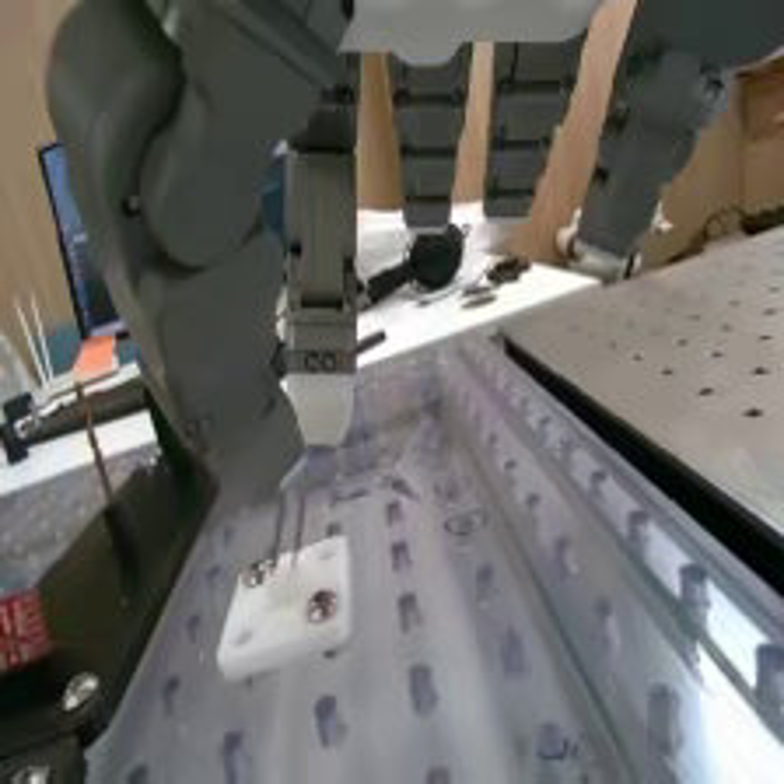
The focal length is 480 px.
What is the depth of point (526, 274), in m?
0.84
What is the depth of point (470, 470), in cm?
20.5
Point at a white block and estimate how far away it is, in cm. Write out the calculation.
Location: (292, 610)
Edges: (221, 630), (347, 588)
Span in pixels = √((347 - 221)² + (630 - 588)²) = 133 px
Real span ≈ 4.1 cm
Distance = focal length × real span / span in pixels = 480 × 4.1 / 133 = 14.8 cm
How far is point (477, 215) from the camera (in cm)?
107.5
